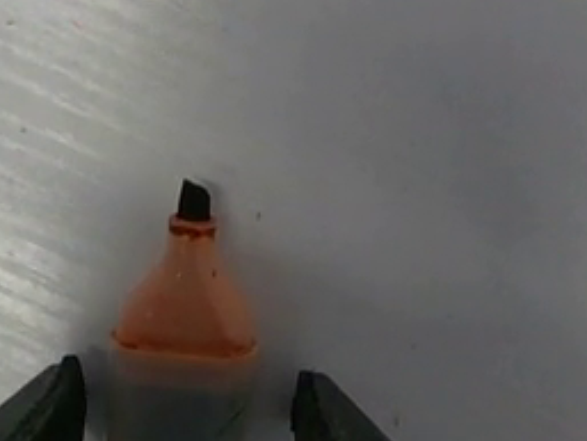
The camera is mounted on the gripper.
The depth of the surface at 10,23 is 5.3 inches.
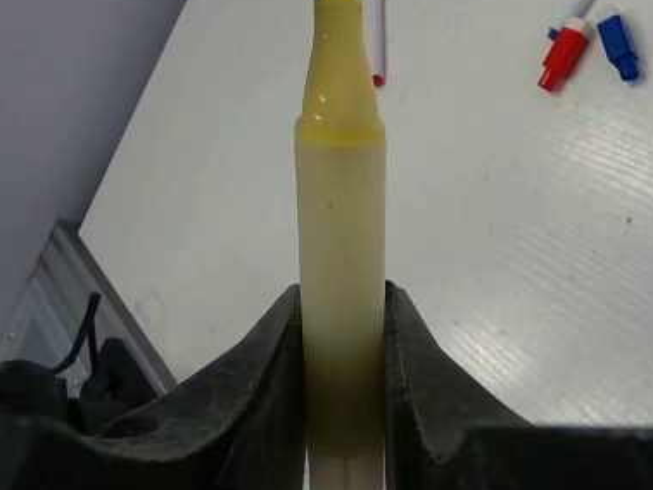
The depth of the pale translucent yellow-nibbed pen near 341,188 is 4.0 inches.
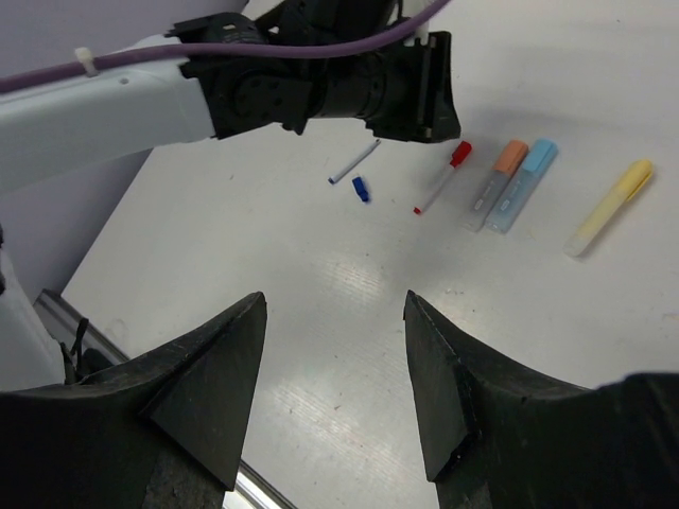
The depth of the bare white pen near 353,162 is 22.4 inches.
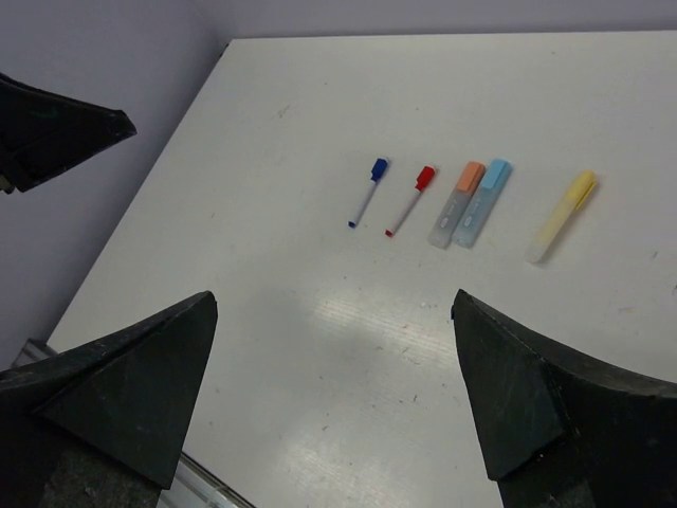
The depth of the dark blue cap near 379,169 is 22.7 inches.
